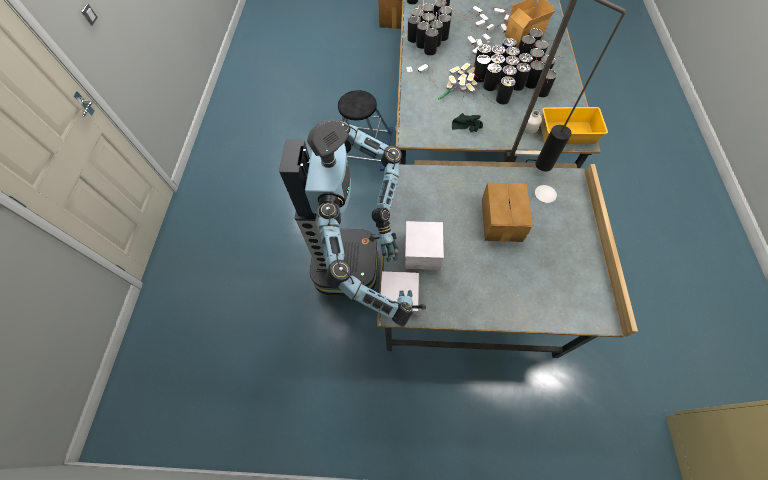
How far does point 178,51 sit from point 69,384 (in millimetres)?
2575

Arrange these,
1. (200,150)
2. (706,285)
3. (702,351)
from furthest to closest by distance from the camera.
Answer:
(200,150) > (706,285) > (702,351)

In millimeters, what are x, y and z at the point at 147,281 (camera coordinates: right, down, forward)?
(-1727, 303, 2826)

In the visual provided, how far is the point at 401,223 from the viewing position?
211.7 centimetres

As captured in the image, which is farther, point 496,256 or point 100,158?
point 100,158

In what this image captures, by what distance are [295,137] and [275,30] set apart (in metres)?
1.573

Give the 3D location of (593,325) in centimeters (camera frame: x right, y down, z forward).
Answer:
(98.9, 40.4, 182.7)

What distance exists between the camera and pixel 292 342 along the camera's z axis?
101.89 inches

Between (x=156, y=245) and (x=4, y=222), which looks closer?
(x=4, y=222)

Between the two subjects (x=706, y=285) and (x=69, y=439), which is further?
(x=706, y=285)

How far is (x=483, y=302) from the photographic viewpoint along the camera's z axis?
189.4 cm

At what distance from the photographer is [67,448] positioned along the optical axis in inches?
87.90

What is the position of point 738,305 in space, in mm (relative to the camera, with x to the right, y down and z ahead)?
(2401, 444, 2621)

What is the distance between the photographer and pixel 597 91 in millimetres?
3603

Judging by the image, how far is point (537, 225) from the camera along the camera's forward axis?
2.087m

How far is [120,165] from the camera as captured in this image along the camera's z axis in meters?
2.588

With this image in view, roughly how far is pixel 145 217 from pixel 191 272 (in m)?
0.528

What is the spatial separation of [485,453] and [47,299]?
2575 millimetres

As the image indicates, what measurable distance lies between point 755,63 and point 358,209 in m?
3.134

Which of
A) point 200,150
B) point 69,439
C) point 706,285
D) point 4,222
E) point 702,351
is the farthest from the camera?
point 200,150

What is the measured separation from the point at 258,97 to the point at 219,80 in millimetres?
494

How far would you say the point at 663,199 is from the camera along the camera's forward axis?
3031 millimetres

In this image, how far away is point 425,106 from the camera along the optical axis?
2.525 meters
